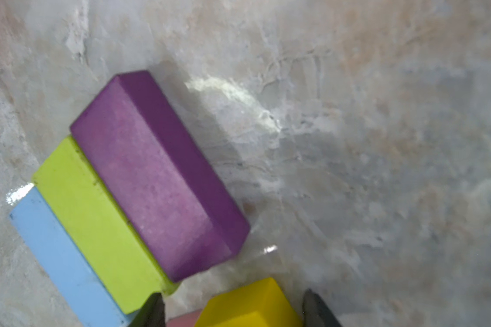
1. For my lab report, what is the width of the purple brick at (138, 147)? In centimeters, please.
3.1 cm, roughly.
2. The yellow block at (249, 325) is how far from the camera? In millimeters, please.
It's about 89 mm away.
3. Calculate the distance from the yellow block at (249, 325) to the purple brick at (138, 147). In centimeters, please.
Best guess: 6.0 cm.
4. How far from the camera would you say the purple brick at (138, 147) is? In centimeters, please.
Estimated at 8.6 cm.
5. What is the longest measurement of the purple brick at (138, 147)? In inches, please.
It's about 2.3 in long.
